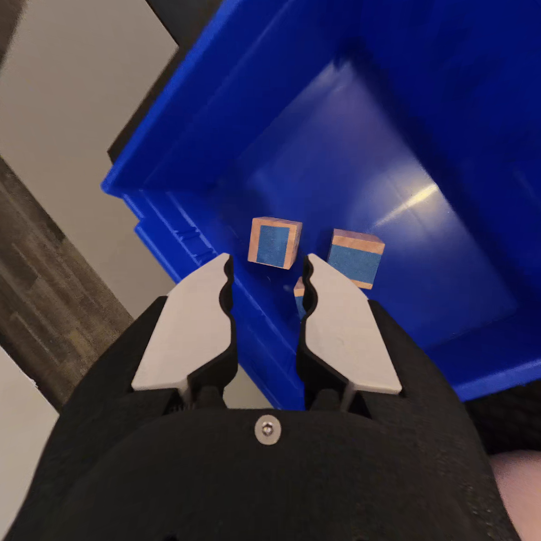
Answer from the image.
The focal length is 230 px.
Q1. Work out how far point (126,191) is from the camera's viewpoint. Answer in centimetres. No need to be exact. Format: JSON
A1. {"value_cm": 16}

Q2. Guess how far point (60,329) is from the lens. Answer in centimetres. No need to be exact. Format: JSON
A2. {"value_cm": 155}

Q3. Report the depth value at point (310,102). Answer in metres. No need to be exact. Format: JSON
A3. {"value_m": 0.19}

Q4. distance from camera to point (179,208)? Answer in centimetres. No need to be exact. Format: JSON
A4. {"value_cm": 20}

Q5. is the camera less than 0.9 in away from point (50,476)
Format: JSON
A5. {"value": false}

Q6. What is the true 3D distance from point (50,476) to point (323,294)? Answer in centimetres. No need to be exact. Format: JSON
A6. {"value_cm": 9}

